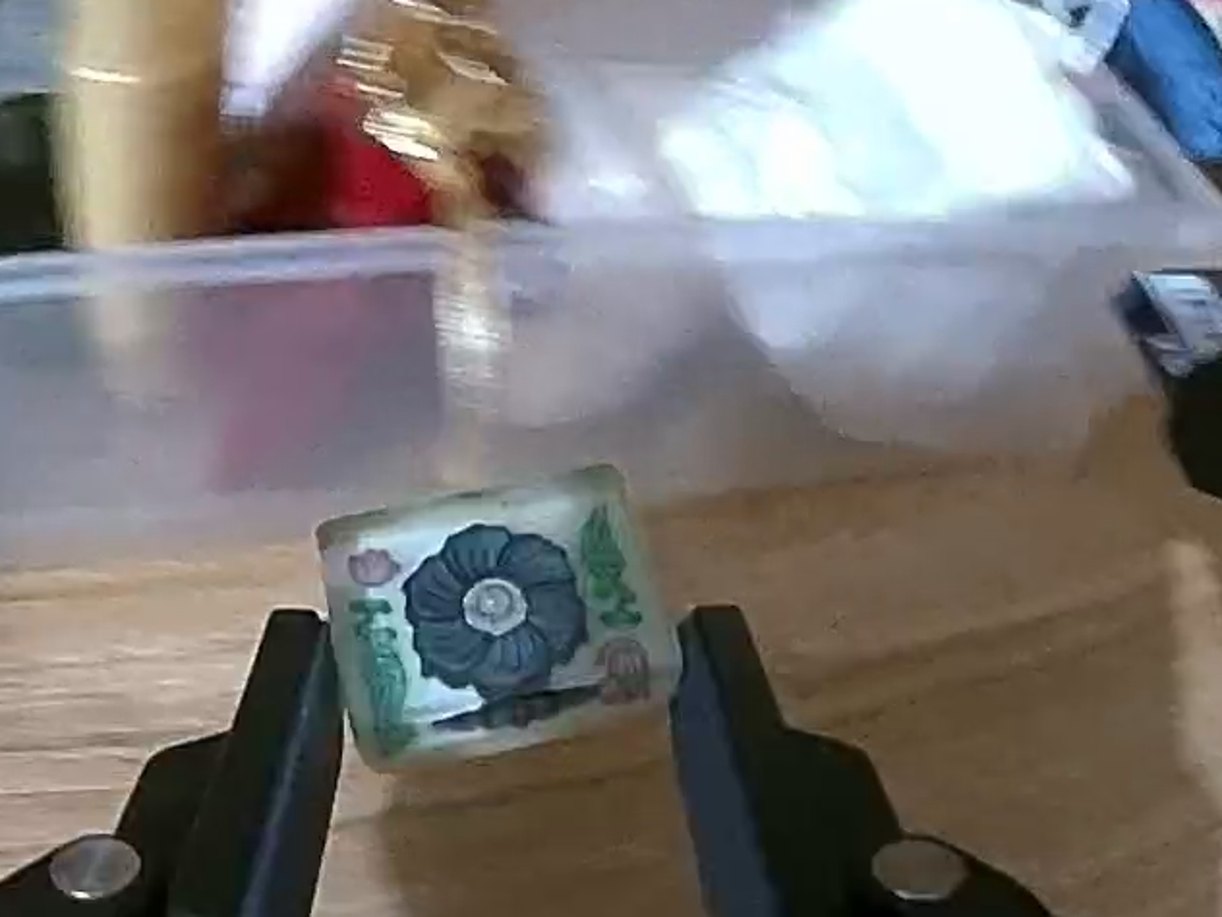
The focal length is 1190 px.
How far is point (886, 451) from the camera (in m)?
0.232
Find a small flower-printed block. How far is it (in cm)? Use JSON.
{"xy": [507, 618], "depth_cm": 11.8}
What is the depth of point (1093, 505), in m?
0.247
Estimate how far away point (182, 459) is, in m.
0.178
